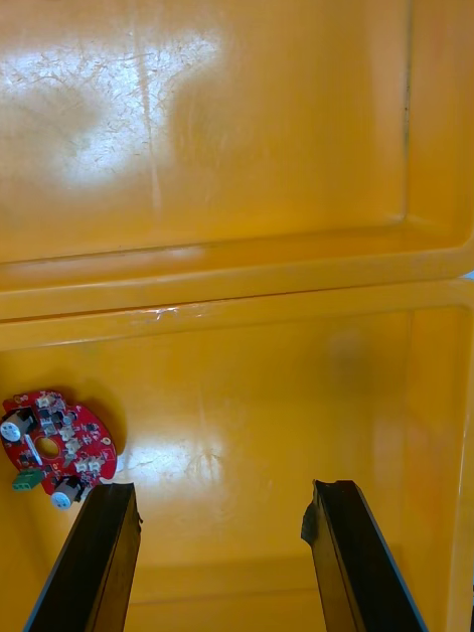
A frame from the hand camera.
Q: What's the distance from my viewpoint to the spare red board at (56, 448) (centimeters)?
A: I'd say 28.6 cm.
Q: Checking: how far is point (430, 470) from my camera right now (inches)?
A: Roughly 10.5 in.
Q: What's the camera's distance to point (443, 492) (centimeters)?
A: Roughly 25.1 cm from the viewpoint.
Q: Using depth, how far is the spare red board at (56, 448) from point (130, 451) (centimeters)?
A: Just about 5.3 cm.
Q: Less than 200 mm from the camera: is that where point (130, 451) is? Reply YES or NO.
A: NO
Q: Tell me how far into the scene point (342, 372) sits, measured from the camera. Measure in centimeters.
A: The camera is 28.1 cm from point (342, 372).
